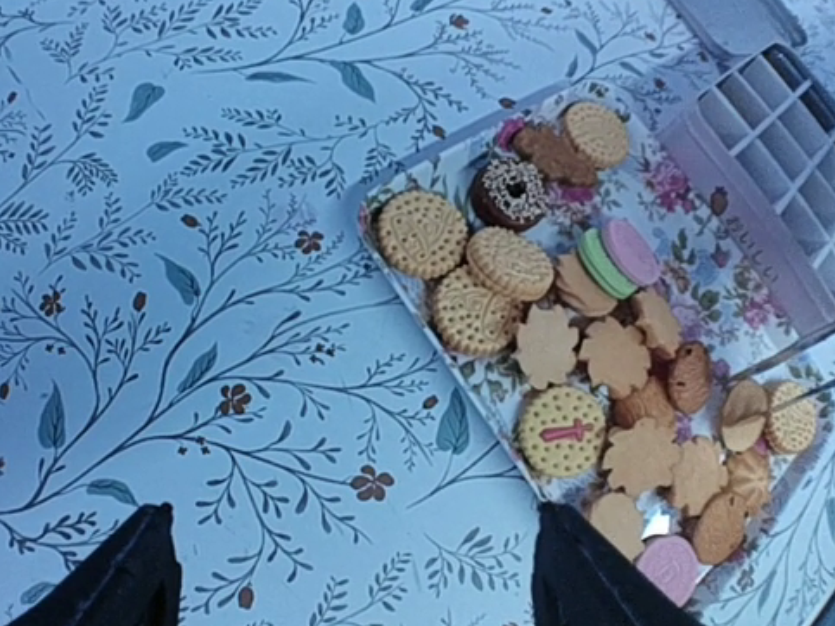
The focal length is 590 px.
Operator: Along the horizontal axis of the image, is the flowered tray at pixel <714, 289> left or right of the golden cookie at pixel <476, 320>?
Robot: Right
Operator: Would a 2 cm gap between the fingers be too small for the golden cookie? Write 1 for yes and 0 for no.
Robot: 1
